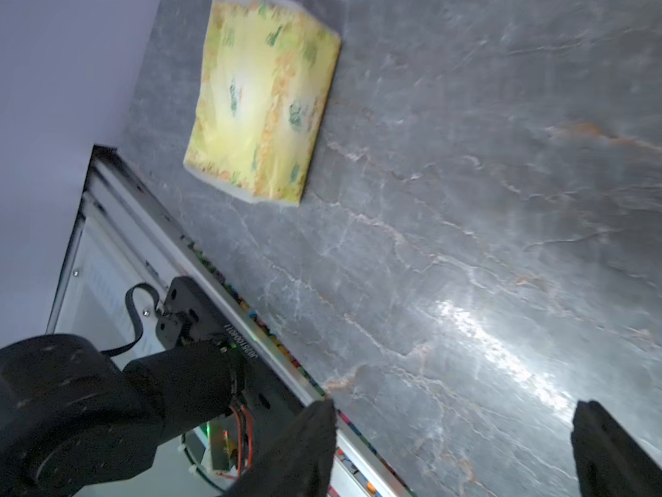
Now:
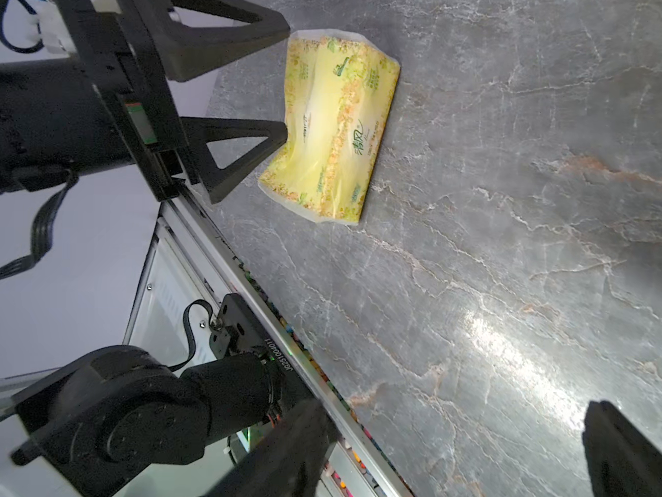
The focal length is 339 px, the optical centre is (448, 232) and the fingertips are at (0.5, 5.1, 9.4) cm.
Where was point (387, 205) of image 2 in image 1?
[365, 175]
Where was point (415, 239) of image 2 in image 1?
[397, 212]
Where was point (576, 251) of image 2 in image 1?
[572, 220]
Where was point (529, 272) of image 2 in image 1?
[523, 243]
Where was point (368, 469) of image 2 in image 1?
[347, 455]
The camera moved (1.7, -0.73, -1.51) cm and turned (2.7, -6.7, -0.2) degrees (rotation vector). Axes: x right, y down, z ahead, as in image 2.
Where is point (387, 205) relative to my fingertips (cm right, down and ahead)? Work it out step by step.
Match in image 1: (365, 175)
Lens distortion: small
Without the rotation = (365, 175) rotated by (-2.7, 6.7, 0.2) degrees = (407, 192)
Shift in x = 407 − 387 = 20 px
Pixels from centre = 407 − 448 = -41 px
Depth = (focal length × move right − pixels from centre × move ahead) ÷ shift = (339 × 1.7 − (-41) × (-1.51)) ÷ 20 = (576.3 − 61.91) ÷ 20 = 514.39 ÷ 20 = 25.7 cm
Right of the camera = (x − centre x) × depth ÷ focal length = (387 − 448) × 25.7 ÷ 339 = -4.6 cm
Down from the camera = (y − centre y) × depth ÷ focal length = (205 − 232) × 25.7 ÷ 339 = -2.0 cm
Offset = (right, down, depth) − fingertips = (-4.6, -2.0, 25.7) − (0.5, 5.1, 9.4) = (-5.1, -7.1, 16.3) cm
Between the fingers? no
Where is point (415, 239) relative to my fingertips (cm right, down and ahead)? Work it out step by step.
Match in image 1: (397, 212)
Lens distortion: small
Without the rotation = (397, 212) rotated by (-2.7, 6.7, 0.2) degrees = (437, 228)
Shift in x = 437 − 415 = 22 px
Pixels from centre = 437 − 448 = -11 px
Depth = (focal length × move right − pixels from centre × move ahead) ÷ shift = (339 × 1.7 − (-11) × (-1.51)) ÷ 22 = (576.3 − 16.61) ÷ 22 = 559.69 ÷ 22 = 25.4 cm
Right of the camera = (x − centre x) × depth ÷ focal length = (415 − 448) × 25.4 ÷ 339 = -2.5 cm
Down from the camera = (y − centre y) × depth ÷ focal length = (239 − 232) × 25.4 ÷ 339 = 0.5 cm
Offset = (right, down, depth) − fingertips = (-2.5, 0.5, 25.4) − (0.5, 5.1, 9.4) = (-3.0, -4.6, 16.0) cm
Between the fingers? no
